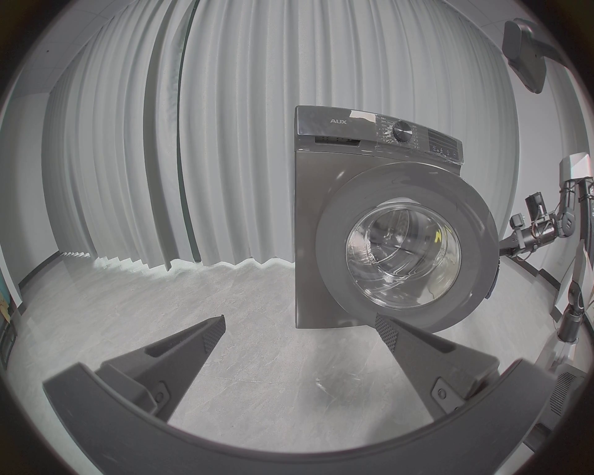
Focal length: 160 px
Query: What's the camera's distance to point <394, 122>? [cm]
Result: 34.1 centimeters
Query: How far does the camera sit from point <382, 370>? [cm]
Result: 46.8 centimeters
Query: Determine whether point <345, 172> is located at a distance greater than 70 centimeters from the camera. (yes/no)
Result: no
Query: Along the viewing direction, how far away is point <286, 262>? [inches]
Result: 48.1 inches
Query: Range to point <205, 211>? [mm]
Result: 997 millimeters
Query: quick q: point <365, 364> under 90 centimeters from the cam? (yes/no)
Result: yes
